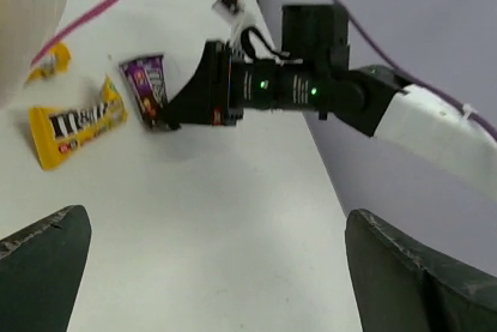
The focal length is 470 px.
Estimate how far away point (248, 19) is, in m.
0.551
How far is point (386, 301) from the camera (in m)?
0.110
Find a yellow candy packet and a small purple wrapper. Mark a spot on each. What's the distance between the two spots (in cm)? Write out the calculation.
Yellow candy packet: pixel (55, 61), depth ≈ 51.3 cm
Small purple wrapper: pixel (143, 71), depth ≈ 60.3 cm
Difference in the image plane ≈ 7.9 cm
Depth difference = 60.3 - 51.3 = 9.0 cm
Distance = √(difference in the image plane² + depth difference²) = √(7.9² + 9.0²) = 12.0 cm
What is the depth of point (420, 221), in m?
0.816
